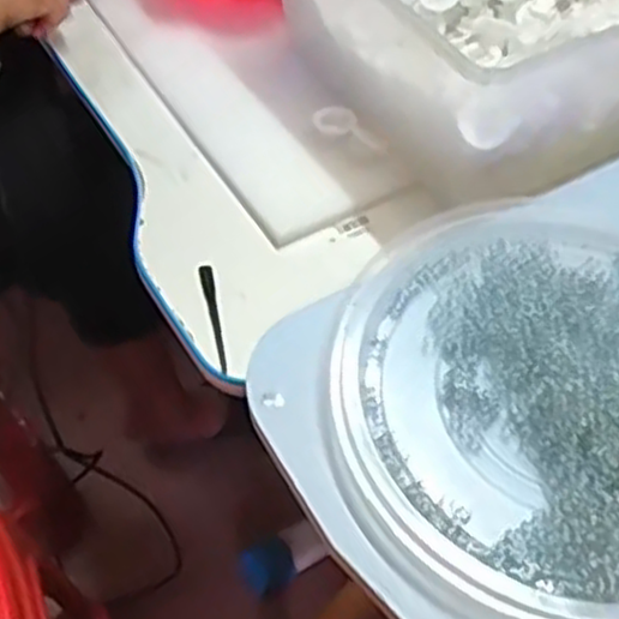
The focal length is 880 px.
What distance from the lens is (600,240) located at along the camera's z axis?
509mm

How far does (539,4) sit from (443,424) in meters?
0.39

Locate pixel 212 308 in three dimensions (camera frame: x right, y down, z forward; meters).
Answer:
(-0.063, -0.001, 0.571)

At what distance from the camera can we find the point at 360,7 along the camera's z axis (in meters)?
0.58

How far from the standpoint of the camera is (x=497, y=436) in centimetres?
43.1

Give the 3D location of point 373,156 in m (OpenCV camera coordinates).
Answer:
(0.048, -0.114, 0.647)

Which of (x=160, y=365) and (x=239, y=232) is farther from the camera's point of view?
(x=160, y=365)

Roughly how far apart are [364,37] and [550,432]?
1.014 ft

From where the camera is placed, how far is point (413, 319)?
1.542ft

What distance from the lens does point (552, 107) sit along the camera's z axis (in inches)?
21.35

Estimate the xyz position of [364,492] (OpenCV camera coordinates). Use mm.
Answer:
(25, 84, 409)

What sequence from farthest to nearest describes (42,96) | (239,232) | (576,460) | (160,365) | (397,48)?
(160,365) → (42,96) → (239,232) → (397,48) → (576,460)

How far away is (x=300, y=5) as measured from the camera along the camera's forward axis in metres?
0.68

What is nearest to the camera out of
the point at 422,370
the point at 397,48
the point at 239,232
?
the point at 422,370

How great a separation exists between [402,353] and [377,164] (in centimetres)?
22.6

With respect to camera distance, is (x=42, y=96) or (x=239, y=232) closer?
(x=239, y=232)

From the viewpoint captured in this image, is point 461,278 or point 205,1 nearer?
point 461,278

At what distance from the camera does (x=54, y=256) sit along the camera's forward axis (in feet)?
2.69

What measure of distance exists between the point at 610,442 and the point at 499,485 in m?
0.05

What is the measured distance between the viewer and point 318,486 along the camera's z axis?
418 mm

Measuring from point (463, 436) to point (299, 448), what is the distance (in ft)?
0.26

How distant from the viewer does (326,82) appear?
0.69 meters

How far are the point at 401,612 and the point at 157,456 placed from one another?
0.91m
